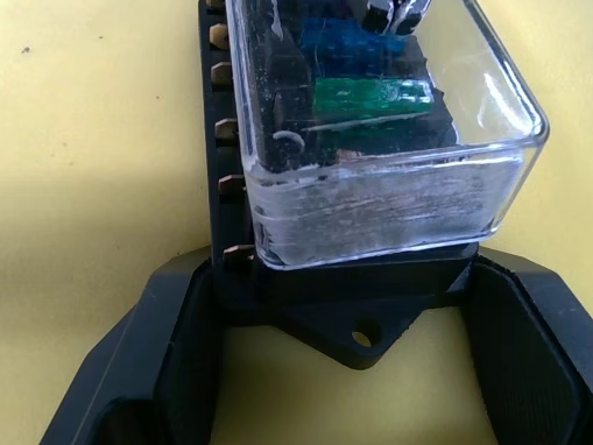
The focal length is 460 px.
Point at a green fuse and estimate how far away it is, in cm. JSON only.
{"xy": [339, 99], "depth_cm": 7.4}
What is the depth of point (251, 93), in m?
0.074
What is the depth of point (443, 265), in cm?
7.9
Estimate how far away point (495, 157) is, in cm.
7.6
